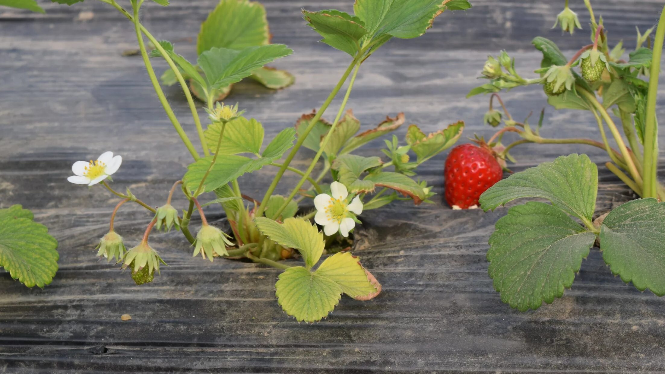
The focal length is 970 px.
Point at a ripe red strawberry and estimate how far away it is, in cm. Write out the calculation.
Location: (469, 174)
Edges: (453, 207), (485, 144)
Size in pixels = sqrt((485 - 453)^2 + (207 - 144)^2) = 71 px
Actual size ≈ 3.9 cm
Depth = focal length * actual size / size in pixels = 970 * 3.9 / 71 = 53.3 cm
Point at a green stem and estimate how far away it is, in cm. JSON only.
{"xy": [657, 59], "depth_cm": 48.5}
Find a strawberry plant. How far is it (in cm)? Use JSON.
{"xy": [243, 133], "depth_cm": 45.1}
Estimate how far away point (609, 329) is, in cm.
46.4
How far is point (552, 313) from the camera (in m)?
0.475
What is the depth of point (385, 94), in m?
0.676
